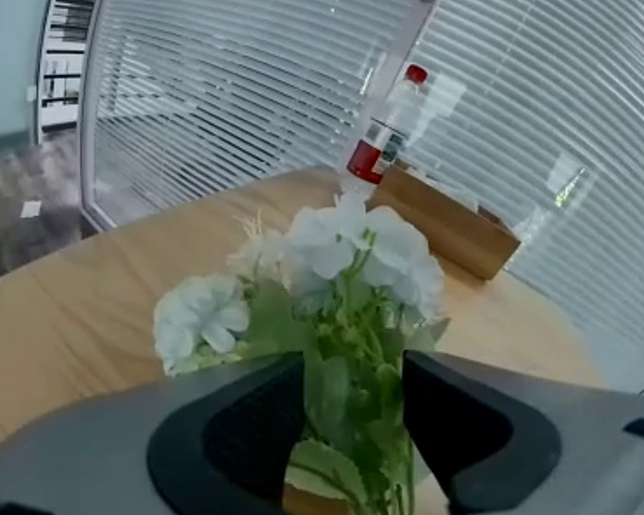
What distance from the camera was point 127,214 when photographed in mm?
826

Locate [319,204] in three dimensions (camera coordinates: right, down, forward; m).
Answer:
(-0.004, -0.070, 0.342)

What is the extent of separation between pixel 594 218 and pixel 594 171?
9.4cm

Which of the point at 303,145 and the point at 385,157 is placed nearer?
the point at 385,157

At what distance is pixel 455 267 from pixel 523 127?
287 millimetres

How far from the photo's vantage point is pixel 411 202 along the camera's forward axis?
1.151 feet

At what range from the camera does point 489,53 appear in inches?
12.35

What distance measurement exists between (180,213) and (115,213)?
2.942 ft

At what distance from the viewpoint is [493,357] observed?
0.217m

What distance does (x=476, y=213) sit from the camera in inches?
12.77

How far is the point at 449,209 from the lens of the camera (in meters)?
0.335

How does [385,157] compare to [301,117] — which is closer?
[385,157]

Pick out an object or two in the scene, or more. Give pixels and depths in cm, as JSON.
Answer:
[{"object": "flowers", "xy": [348, 260], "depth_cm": 10.1}]

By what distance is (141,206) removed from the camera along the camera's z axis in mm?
769

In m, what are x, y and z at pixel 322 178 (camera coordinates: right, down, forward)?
(0.000, -0.133, 0.430)

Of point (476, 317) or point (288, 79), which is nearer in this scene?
point (476, 317)

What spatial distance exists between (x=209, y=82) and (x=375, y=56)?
390mm

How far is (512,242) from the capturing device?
322 millimetres
